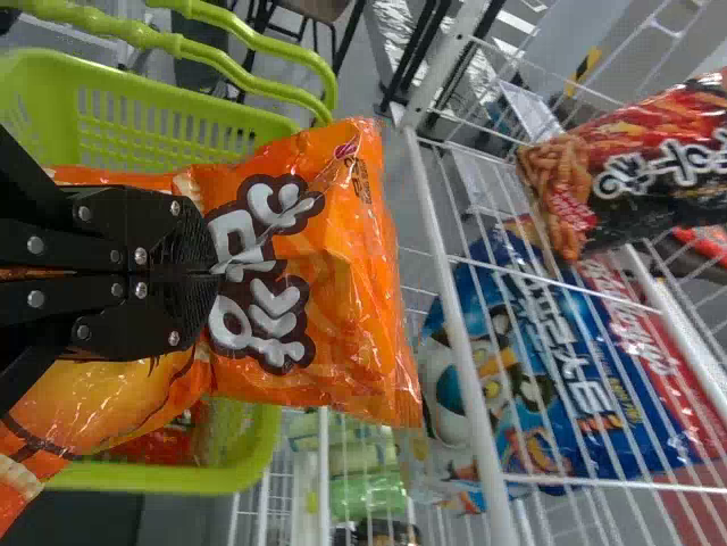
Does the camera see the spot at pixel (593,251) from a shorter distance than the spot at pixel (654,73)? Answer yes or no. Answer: yes
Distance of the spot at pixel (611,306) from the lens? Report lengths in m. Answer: 0.423
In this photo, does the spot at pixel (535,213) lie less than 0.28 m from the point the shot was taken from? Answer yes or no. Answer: no
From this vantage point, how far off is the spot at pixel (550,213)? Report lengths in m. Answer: 0.421
